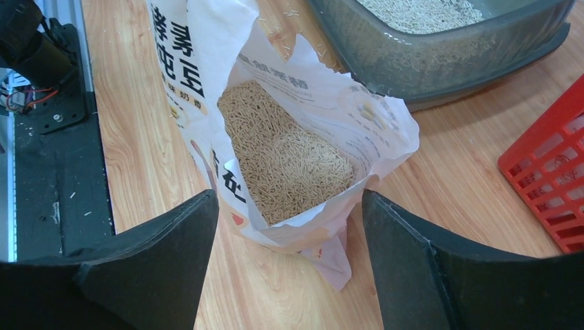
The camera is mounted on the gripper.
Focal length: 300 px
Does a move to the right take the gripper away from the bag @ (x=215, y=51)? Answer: Yep.
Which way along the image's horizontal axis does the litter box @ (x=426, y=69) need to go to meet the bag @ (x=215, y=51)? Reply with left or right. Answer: left
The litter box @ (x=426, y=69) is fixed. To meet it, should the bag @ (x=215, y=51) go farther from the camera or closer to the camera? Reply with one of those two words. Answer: farther
